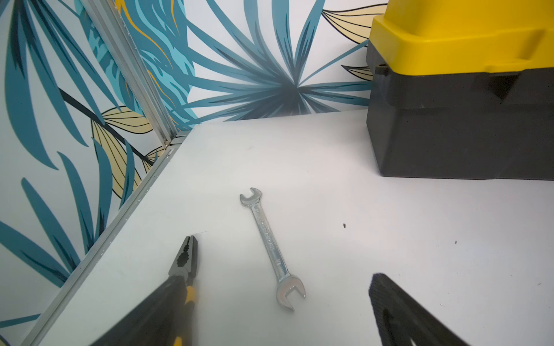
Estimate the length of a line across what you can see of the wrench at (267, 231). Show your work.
Real size ≈ 13.7 cm
Endpoints: (251, 187), (290, 292)
Size in pixels = √((290 - 251)² + (292 - 187)²) = 112 px
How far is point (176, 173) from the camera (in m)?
0.332
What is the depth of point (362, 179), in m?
0.269
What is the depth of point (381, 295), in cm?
8.5
